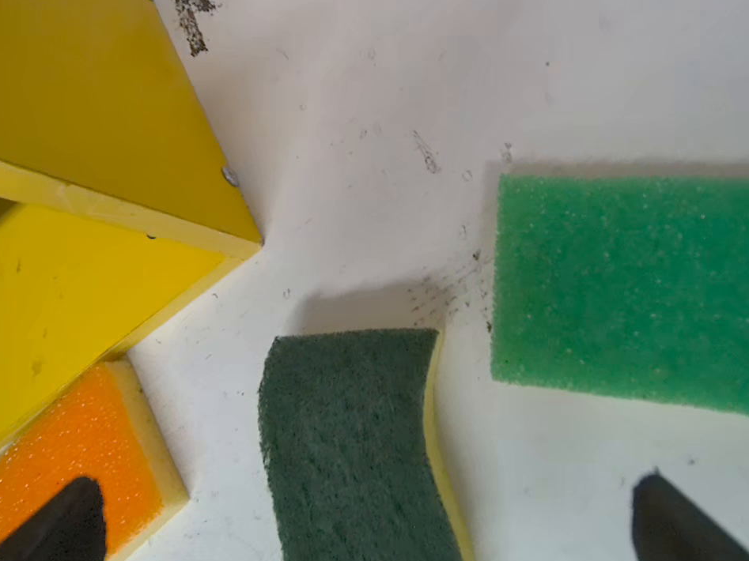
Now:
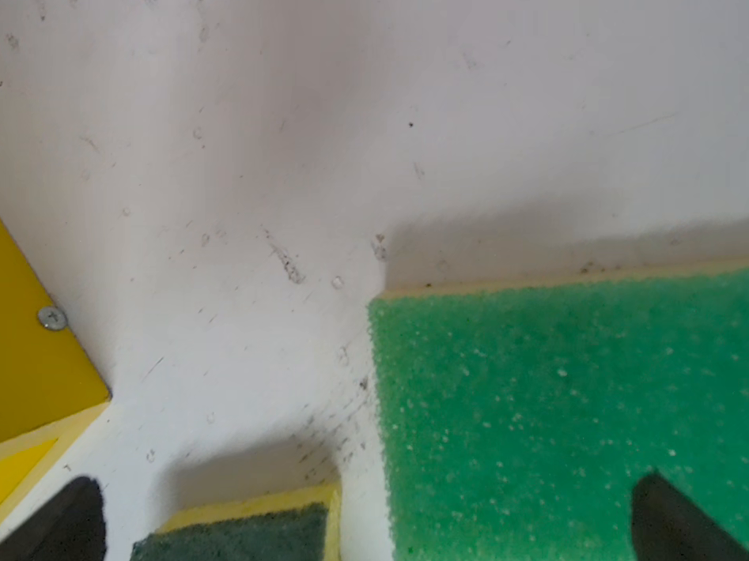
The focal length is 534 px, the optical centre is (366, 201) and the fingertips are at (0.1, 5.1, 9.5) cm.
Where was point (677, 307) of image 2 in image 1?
out of view
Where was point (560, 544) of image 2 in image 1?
[633, 370]
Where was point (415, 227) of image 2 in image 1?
[539, 140]
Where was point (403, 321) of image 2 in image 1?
[527, 189]
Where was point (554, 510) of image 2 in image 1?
[631, 343]
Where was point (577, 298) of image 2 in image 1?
[672, 184]
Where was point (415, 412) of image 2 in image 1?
[526, 258]
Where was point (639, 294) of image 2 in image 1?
[724, 185]
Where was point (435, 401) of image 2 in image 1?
[544, 251]
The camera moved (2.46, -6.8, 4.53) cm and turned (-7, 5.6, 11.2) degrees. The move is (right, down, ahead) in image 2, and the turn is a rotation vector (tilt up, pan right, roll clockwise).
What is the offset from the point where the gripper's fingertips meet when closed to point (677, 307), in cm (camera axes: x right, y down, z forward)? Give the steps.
In image 1: out of view, so can't triangulate
Estimated depth ≈ 13.0 cm
Right of the camera ≈ 7.6 cm
Down from the camera ≈ 2.4 cm
From the fingertips = (right, down, depth) - fingertips = (7.6, 2.4, 13.0) - (0.1, 5.1, 9.5) = (7.5, -2.7, 3.5) cm
Is that point where the fingertips would close? no
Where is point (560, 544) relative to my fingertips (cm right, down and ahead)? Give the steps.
In image 1: (633, 370)
Lens distortion: small
With the camera's turn undone = (633, 370) rotated by (7, -5.6, -11.2) degrees = (585, 249)
Shift in y = 249 - 544 = -295 px
Pixels from centre = 249 - 201 = 48 px
Depth = (focal length × move down - pixels from centre × move ahead) / shift = (534 × (-6.8) - 48 × 4.53) / (-295) = (-3631.2 - 217.44) / (-295) = -3848.64 / (-295) = 13.0 cm
Right of the camera ≈ 4.8 cm
Down from the camera ≈ 7.8 cm
From the fingertips = (right, down, depth) - fingertips = (4.8, 7.8, 13.0) - (0.1, 5.1, 9.5) = (4.7, 2.7, 3.5) cm
Is that point where the fingertips would close? no
